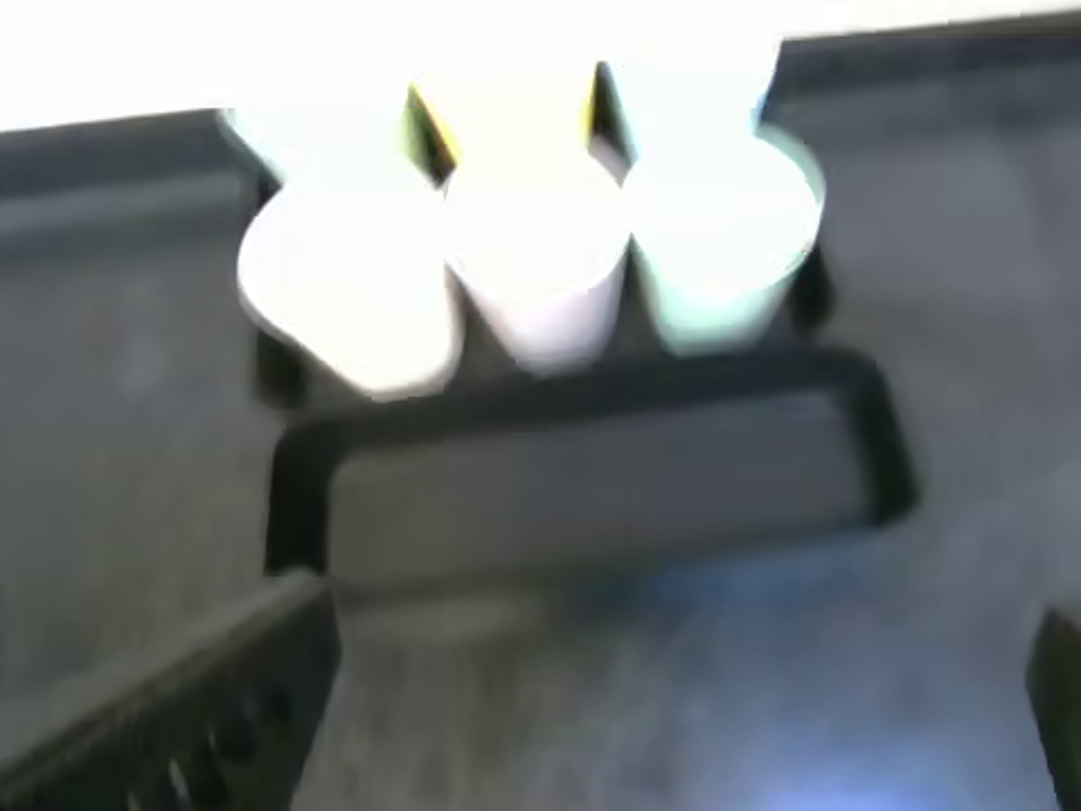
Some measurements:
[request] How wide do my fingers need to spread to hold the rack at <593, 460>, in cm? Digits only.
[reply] 8.5
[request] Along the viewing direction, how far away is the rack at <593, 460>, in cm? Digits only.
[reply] 34.6
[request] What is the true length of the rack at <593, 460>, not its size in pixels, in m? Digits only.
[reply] 0.287
